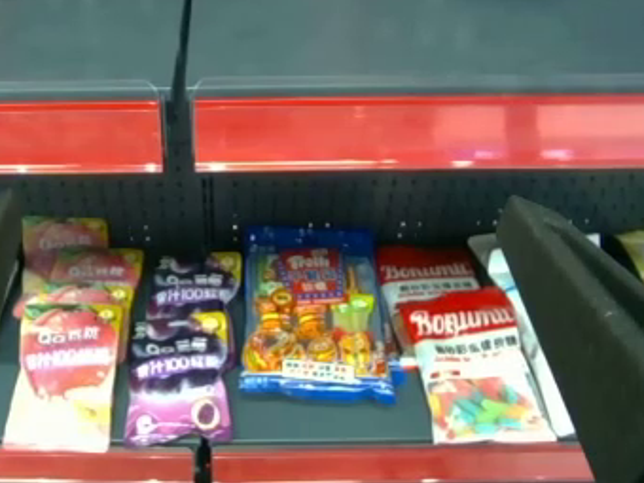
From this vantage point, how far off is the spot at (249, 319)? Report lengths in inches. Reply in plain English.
The distance from the camera to the spot at (249, 319) is 26.2 in.

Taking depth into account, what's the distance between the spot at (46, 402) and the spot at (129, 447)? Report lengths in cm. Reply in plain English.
The distance from the spot at (46, 402) to the spot at (129, 447) is 9.9 cm.

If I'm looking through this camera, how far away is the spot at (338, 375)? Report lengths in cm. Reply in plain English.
The spot at (338, 375) appears at a camera distance of 63.6 cm.

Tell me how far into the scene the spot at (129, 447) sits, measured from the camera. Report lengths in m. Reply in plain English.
The spot at (129, 447) appears at a camera distance of 0.578 m.

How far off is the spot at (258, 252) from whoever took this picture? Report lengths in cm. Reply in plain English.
The estimated depth of the spot at (258, 252) from the camera is 73.4 cm.

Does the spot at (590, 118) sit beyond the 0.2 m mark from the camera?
yes

